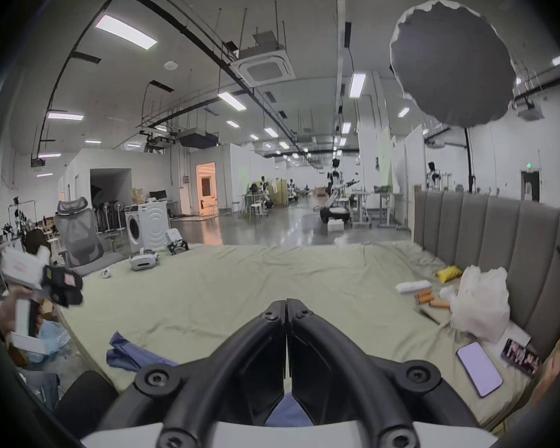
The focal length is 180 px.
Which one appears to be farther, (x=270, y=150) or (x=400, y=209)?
(x=270, y=150)

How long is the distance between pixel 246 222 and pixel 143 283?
454.7 centimetres

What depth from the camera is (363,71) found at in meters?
4.432

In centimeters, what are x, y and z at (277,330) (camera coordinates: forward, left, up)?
(8.0, 0.1, -5.1)

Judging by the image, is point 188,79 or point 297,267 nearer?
point 297,267

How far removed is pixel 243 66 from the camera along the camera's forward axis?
252.5 cm

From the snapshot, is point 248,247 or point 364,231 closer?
point 248,247

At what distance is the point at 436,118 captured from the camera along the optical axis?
29.42 inches

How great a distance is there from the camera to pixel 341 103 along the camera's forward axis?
582.0 cm

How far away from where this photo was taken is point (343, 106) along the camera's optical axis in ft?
19.061

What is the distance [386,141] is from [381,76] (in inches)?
152.88

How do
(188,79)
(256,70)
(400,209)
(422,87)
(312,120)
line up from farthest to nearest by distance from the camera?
1. (312,120)
2. (188,79)
3. (400,209)
4. (256,70)
5. (422,87)

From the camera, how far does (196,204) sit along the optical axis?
737.5 cm

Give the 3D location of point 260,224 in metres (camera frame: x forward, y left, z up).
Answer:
(4.883, 0.514, -0.001)

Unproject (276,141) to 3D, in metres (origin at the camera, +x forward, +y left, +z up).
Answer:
(7.378, 0.153, 3.530)

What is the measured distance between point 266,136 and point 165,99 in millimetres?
4691

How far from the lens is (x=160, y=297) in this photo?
61.4 centimetres

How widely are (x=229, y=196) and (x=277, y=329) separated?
7425mm

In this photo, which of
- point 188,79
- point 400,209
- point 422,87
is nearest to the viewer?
point 422,87

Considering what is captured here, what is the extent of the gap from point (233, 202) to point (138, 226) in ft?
15.933

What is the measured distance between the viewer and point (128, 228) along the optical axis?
2.438 meters

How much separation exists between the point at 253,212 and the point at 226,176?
6.473 ft

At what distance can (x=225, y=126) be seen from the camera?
707.2 centimetres
